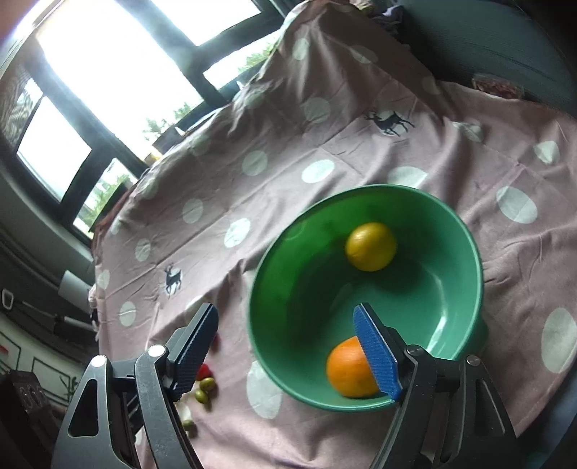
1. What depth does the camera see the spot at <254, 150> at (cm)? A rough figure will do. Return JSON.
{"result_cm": 51}
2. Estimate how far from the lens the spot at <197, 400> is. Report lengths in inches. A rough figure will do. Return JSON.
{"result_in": 9}
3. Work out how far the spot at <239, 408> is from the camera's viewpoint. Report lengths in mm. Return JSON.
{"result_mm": 214}
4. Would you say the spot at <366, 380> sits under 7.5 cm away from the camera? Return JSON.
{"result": false}
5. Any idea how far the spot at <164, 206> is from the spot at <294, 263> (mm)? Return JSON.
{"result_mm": 485}
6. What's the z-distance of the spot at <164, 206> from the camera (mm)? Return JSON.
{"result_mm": 554}
